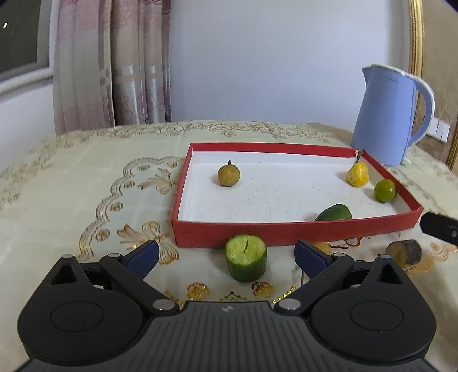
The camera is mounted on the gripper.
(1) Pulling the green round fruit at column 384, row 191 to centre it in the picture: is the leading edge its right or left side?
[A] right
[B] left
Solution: B
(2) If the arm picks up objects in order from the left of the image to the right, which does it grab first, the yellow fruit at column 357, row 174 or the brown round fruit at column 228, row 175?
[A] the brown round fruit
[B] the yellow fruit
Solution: A
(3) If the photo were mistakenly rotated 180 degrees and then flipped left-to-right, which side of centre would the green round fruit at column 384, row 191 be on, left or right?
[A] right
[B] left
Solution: A
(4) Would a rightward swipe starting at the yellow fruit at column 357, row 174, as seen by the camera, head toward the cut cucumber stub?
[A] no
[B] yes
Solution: A
